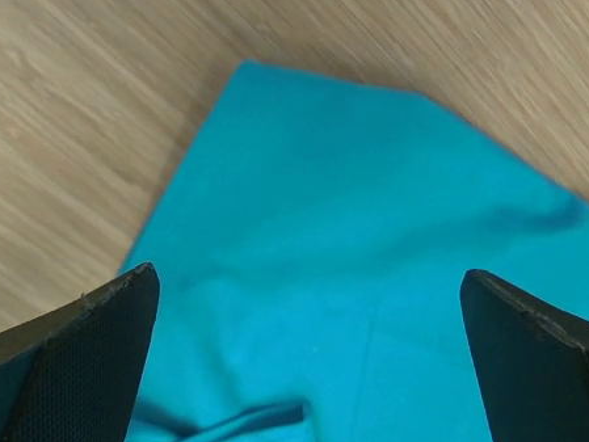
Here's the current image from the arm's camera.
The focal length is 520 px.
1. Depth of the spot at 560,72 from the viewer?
22.9 centimeters
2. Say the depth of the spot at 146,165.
23.5 centimeters
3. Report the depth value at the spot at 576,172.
24.6 centimeters
